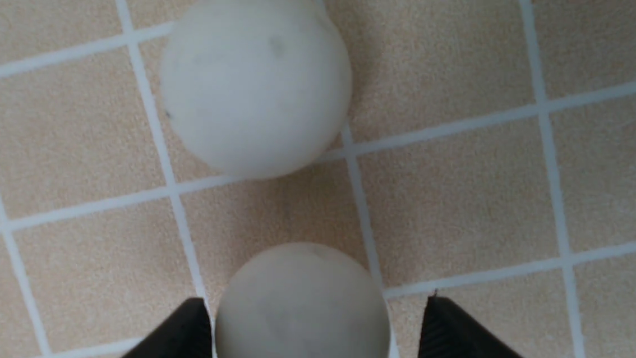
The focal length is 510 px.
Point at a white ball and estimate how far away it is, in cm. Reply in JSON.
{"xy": [303, 330], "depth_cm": 9.8}
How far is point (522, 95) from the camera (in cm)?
12.3
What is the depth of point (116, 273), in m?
0.137
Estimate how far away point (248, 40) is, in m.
0.090
